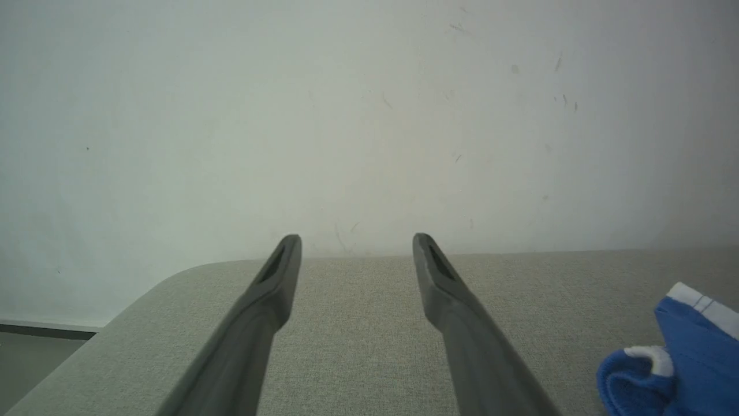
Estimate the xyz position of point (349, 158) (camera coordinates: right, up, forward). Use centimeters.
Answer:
(-3.2, 7.6, 50.5)

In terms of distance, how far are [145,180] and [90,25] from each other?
283mm

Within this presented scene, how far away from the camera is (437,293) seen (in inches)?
3.01

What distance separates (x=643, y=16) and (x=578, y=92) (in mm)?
123

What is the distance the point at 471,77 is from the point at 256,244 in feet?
1.733

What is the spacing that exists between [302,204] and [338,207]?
70mm

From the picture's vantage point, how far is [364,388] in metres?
0.235

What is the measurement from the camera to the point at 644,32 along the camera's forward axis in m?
0.375

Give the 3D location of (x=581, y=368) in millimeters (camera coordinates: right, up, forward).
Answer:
(172, -136, 221)

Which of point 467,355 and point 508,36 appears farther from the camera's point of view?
point 508,36

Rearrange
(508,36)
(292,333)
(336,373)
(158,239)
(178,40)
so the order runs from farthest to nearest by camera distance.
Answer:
1. (158,239)
2. (178,40)
3. (508,36)
4. (292,333)
5. (336,373)

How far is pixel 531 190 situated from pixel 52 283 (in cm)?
122.9

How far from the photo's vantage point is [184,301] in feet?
1.319

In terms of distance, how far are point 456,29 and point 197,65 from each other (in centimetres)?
41.3

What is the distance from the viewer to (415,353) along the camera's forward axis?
0.261 m

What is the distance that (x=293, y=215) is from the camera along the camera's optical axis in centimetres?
57.5

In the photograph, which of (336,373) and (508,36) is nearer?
(336,373)

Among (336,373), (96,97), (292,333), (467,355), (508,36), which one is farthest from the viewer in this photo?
(96,97)

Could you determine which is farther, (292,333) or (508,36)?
(508,36)

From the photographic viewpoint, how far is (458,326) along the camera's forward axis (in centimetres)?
6.7

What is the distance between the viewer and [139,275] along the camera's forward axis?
691 millimetres

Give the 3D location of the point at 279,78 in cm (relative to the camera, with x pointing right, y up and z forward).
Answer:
(-14.3, 19.8, 45.7)

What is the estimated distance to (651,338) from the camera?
9.14 inches
